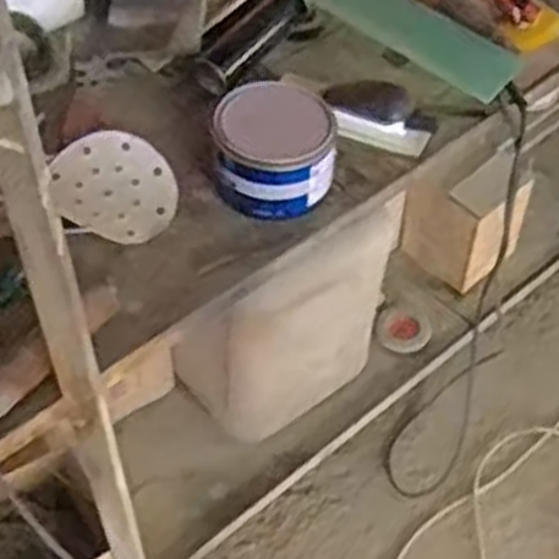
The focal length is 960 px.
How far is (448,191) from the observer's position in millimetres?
1589

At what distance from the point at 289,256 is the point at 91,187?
229mm

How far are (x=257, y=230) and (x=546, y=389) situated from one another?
2.945 feet

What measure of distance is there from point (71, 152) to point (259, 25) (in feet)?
0.957

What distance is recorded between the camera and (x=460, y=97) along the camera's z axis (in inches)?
46.54

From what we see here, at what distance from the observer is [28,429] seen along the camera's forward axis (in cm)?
88.3

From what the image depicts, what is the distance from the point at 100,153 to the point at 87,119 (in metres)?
0.097

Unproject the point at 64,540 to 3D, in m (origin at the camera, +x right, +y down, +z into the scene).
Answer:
(-0.281, 0.342, 1.270)

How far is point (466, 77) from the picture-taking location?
1.180m

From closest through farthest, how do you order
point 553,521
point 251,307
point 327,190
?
point 327,190
point 251,307
point 553,521

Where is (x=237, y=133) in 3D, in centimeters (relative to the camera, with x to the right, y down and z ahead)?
(-4.3, -15.3, 102.2)

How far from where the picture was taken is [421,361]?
1.587 meters

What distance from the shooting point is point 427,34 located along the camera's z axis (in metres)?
1.200

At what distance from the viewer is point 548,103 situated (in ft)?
6.272

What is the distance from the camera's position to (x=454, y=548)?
1543 millimetres

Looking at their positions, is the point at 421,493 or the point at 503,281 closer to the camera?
the point at 421,493

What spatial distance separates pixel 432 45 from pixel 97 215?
46.9 centimetres

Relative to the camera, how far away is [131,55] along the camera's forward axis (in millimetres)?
1193

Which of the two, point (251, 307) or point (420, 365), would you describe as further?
point (420, 365)

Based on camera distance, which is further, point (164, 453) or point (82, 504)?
point (164, 453)

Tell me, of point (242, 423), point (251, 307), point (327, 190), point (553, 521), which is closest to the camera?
point (327, 190)

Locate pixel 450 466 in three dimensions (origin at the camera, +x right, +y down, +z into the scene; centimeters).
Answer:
(28.6, 31.3, 157.9)

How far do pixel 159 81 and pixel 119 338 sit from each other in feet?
1.178
